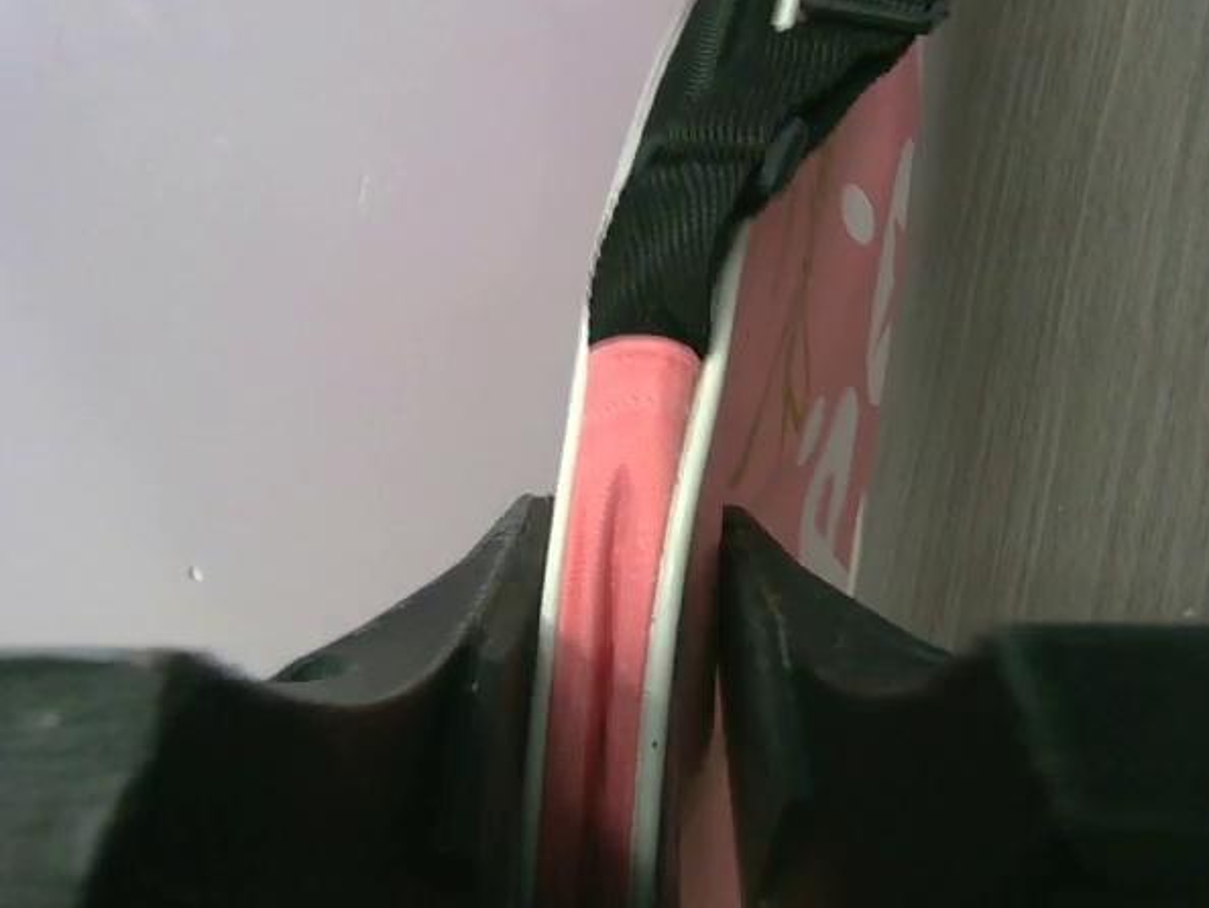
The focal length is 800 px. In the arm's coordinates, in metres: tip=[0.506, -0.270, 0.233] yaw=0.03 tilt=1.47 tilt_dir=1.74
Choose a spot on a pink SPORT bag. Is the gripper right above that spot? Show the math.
Pink SPORT bag: pixel (784, 102)
Where the gripper would land: (1148, 672)
Offset right in the picture ≈ 0.068 m (as if seen from straight overhead; perspective puts the point's pixel left of the landing spot)
Offset up in the picture ≈ 0.027 m
Picture right, in the arm's axes = (cos(yaw), sin(yaw)) = (cos(0.03), sin(0.03)) = (1.000, 0.030)
Picture up, in the arm's axes = (-sin(yaw), cos(yaw)) = (-0.030, 1.000)
Move = offset right × picture right + offset up × picture up = 0.068 × (1.000, 0.030) + 0.027 × (-0.030, 1.000) = (0.067, 0.029) m
Goal = tip + move = (0.506, -0.270) + (0.067, 0.029) = (0.573, -0.241) m
Length of the move = √(0.067² + 0.029²) = 0.073 m
Lined up (within 0.02 m)? 0.073 ≥ 0.02, so no
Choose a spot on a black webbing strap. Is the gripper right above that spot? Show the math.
Black webbing strap: pixel (707, 169)
Where the gripper would land: (1148, 672)
Offset right in the picture ≈ 0.061 m (as if seen from straight overhead; perspective puts the point's pixel left of the landing spot)
Offset up in the picture ≈ 0.017 m
Picture right, in the arm's axes = (cos(yaw), sin(yaw)) = (cos(0.03), sin(0.03)) = (1.000, 0.030)
Picture up, in the arm's axes = (-sin(yaw), cos(yaw)) = (-0.030, 1.000)
Move = offset right × picture right + offset up × picture up = 0.061 × (1.000, 0.030) + 0.017 × (-0.030, 1.000) = (0.060, 0.019) m
Goal = tip + move = (0.506, -0.270) + (0.060, 0.019) = (0.566, -0.251) m
Length of the move = √(0.060² + 0.019²) = 0.063 m
Lined up (within 0.02 m)? 0.063 ≥ 0.02, so no
